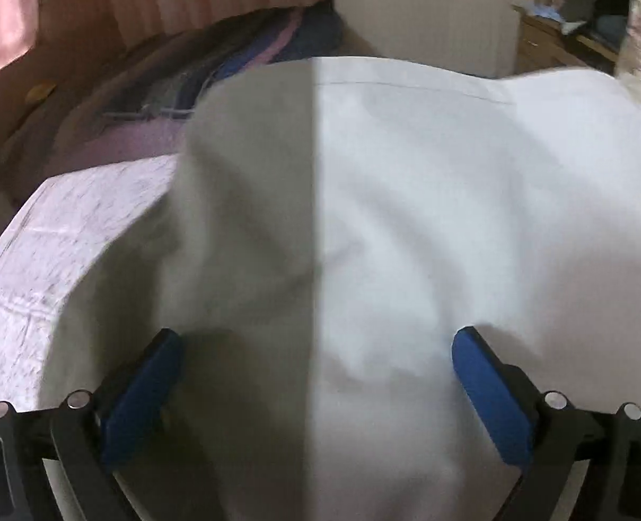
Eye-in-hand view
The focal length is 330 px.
Question: The spot at 475,401 is how far from the camera? [cm]
Answer: 9.0

Question: distance camera the spot at 362,244
[cm]
Answer: 14.0

Question: Which lies at a shorter distance from the camera: the spot at 413,235 or the spot at 150,29?
Answer: spot at 413,235

Question: How long would a straight line from the spot at 413,235 to the spot at 362,244 be? [cm]
Answer: 2.2

Question: Estimate the camera's range to the spot at 319,7. [cm]
Answer: 194.3

Question: how far away is the spot at 433,303 from the camera in this shot
[cm]
Answer: 12.7

